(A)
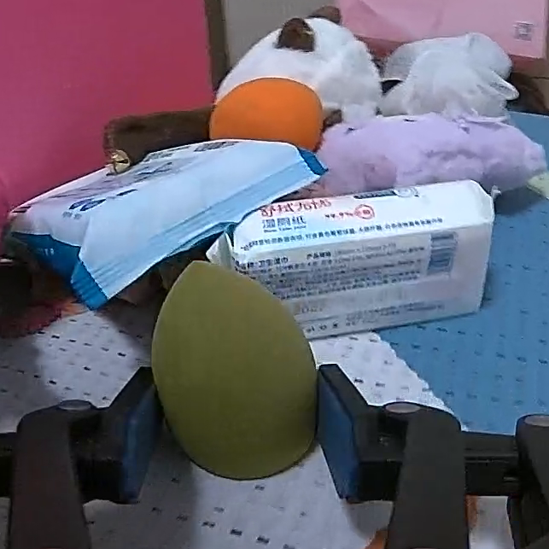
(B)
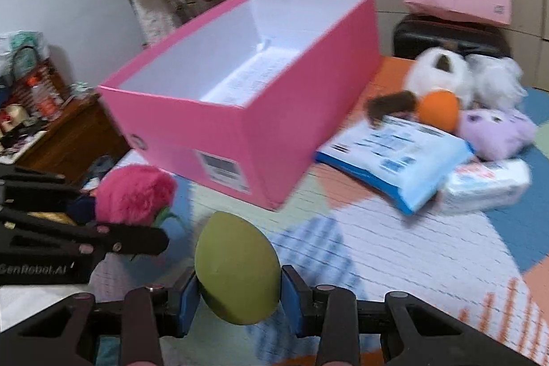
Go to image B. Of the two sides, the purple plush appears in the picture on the right.
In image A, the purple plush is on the right.
